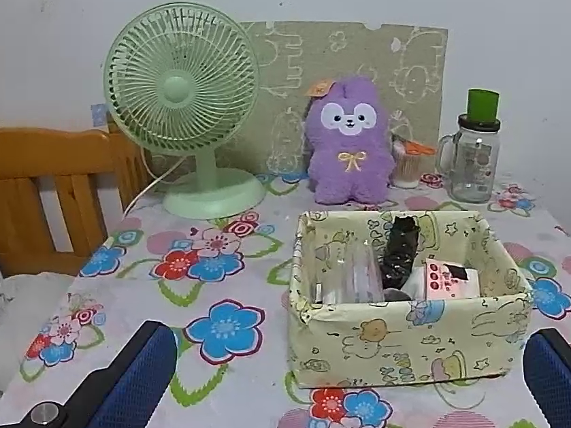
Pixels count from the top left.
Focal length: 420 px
(1) Judging by depth from the camera, is the green desk fan closer or farther than the pale yellow fabric storage box at pixel column 397, row 342?
Solution: farther
(2) what's the camera-frame offset from the purple plush toy at pixel column 352, row 161 to the pale yellow fabric storage box at pixel column 397, row 342 (left/right, up/down, forward/back)? Answer in centimeters. Use signs: + is right and up and forward.
Solution: (3.1, -17.4, -34.0)
(3) does moving the pale yellow fabric storage box at pixel column 397, row 342 to the green lid mean bringing it closer to the camera or farther from the camera?
Solution: farther
(4) For the green desk fan to end up horizontally centred in the image, which way sideways does it need to move?
Solution: right
(5) With the green desk fan as the goal, is the required motion of the green lid to the left or to the right in the image?
Solution: left
(6) With fingers that open to 20 cm, is the purple plush toy narrow enough for the gripper to close around it? Yes or no?
Solution: yes
(7) Judging by the image, which way, down or up, should the green desk fan go to reach the purple plush toy?
Solution: down
